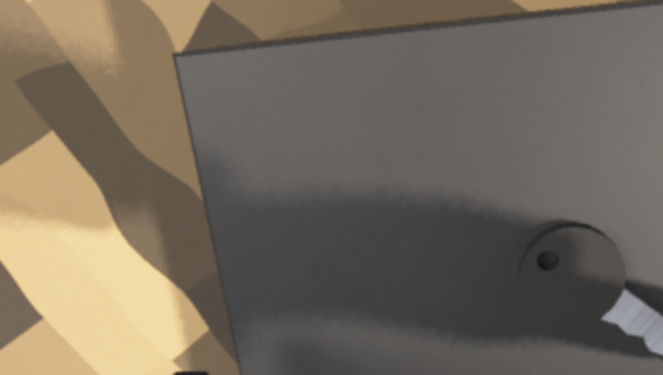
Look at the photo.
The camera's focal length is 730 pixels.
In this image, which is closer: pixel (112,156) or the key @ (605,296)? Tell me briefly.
That would be the key @ (605,296).
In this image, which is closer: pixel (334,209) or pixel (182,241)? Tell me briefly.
That would be pixel (334,209).
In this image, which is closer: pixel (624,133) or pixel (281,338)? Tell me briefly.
That would be pixel (624,133).
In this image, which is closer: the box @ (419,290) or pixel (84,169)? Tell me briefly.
That would be the box @ (419,290).
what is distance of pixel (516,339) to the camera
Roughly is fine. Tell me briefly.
Its depth is about 14 cm.
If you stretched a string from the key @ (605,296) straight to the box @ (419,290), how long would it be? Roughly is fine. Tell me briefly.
I get 3 cm.
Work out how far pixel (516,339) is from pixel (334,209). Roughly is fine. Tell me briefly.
4 cm or so.
